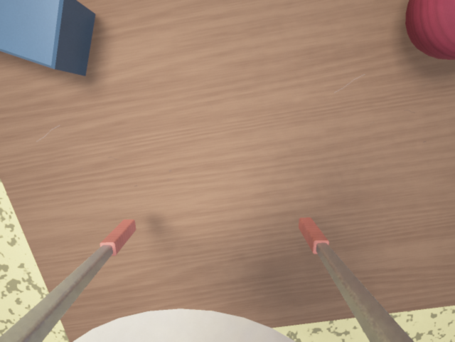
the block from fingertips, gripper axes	0.086 meters to the left, 0.110 meters up and 0.005 meters back
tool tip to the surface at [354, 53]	0.142 meters
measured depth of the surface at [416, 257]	0.190 meters
